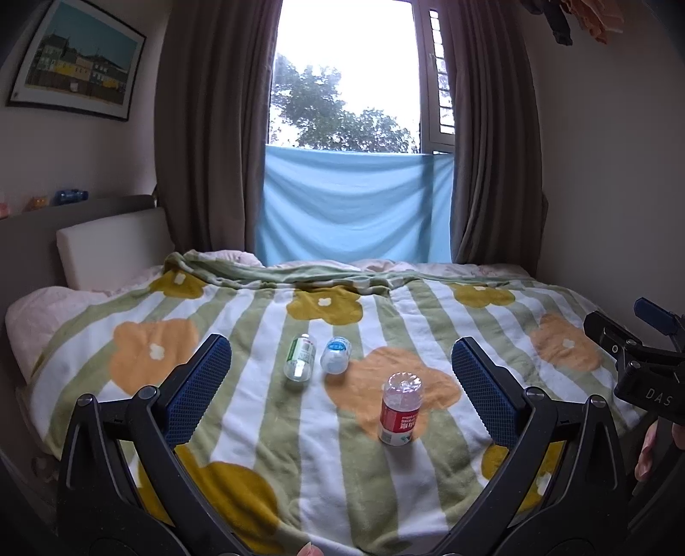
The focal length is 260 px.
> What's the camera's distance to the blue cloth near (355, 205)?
Approximately 134.5 cm.
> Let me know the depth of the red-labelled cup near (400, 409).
Approximately 34.1 cm.
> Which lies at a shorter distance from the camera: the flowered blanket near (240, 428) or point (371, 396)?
The flowered blanket near (240, 428).
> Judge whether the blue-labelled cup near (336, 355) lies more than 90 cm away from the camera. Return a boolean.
False
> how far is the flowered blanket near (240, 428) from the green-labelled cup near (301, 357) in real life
Approximately 19.4 cm.
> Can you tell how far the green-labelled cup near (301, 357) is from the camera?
Approximately 51.2 cm.
